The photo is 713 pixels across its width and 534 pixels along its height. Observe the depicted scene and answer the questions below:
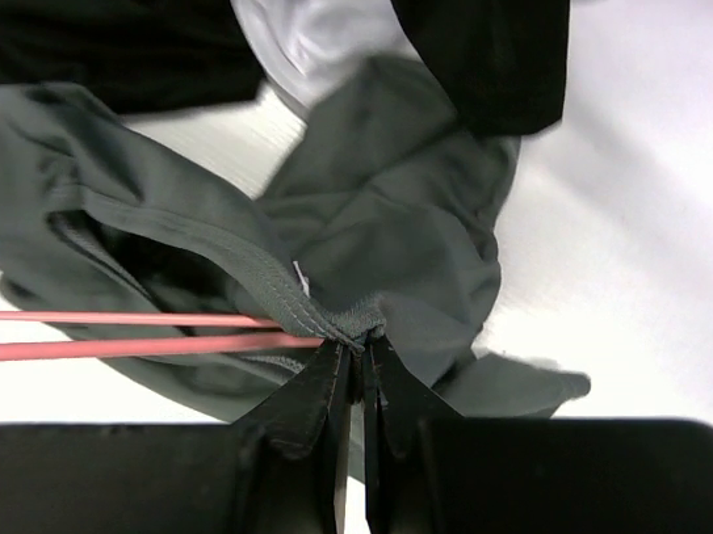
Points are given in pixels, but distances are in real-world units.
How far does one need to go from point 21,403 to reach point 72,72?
0.218m

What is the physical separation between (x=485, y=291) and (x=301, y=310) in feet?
0.549

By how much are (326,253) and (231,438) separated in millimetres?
258

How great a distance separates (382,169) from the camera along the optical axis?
1.018ft

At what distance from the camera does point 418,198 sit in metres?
0.304

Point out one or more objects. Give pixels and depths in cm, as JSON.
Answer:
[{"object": "t-shirt", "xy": [401, 217], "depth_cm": 29.9}]

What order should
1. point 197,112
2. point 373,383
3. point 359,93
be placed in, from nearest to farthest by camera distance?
point 373,383 → point 359,93 → point 197,112

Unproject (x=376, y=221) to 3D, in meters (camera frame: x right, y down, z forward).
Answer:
(0.011, -0.027, 0.301)

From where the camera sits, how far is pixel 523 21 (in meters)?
0.149

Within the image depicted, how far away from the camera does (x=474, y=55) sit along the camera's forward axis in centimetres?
17.0

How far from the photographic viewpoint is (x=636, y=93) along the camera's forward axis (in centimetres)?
32.4

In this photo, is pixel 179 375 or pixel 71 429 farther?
pixel 179 375

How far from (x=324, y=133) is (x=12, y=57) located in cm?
20.3

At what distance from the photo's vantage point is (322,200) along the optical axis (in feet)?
1.014

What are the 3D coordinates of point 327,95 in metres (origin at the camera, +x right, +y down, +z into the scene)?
(-0.017, -0.102, 0.308)

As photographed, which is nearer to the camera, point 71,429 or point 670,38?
point 71,429

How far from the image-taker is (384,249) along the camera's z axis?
11.52 inches

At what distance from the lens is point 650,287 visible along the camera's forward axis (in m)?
0.322
